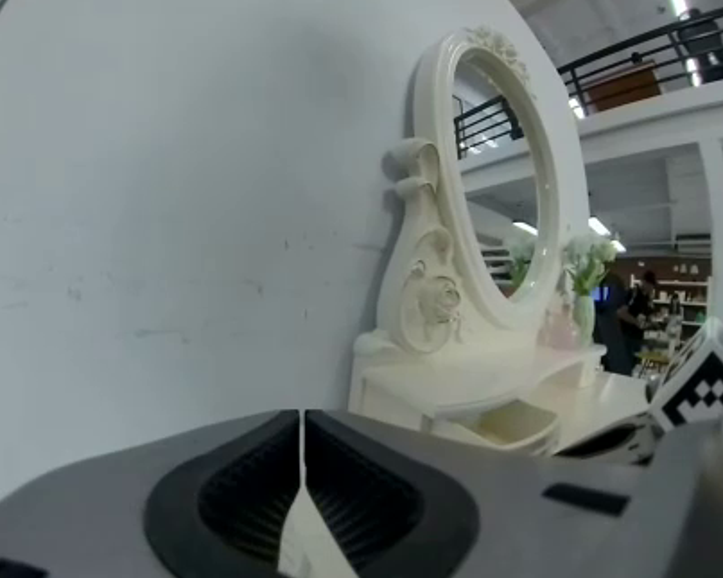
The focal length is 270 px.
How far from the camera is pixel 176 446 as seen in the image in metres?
0.064

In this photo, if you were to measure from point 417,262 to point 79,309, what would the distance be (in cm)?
43.4

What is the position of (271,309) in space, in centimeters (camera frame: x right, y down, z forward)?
(-11.3, 2.7, 33.0)

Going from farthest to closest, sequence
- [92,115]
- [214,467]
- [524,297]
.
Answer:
[524,297] > [92,115] > [214,467]

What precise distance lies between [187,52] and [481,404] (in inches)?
21.90

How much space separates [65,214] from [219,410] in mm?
306

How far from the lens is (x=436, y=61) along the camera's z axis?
400 millimetres

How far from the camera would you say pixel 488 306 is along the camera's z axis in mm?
477

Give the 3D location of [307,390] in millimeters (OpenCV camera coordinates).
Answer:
(-72, 144, 365)

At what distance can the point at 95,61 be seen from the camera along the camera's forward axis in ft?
0.541

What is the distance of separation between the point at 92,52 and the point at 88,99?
0.078 m

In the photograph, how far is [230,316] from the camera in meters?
0.301

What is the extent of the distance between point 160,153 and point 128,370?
0.871 ft

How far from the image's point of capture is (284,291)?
0.338m

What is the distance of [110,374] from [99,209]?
0.196m

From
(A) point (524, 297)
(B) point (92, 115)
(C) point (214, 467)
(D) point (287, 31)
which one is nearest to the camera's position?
(C) point (214, 467)

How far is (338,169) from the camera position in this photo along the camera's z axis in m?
0.371

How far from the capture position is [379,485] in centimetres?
6.9

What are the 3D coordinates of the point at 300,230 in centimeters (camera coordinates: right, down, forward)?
(-7.9, -7.8, 34.5)

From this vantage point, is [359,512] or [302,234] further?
[302,234]

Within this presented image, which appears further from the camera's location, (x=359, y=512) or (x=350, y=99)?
(x=350, y=99)

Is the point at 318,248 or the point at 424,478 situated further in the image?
the point at 318,248

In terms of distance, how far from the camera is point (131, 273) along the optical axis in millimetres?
232
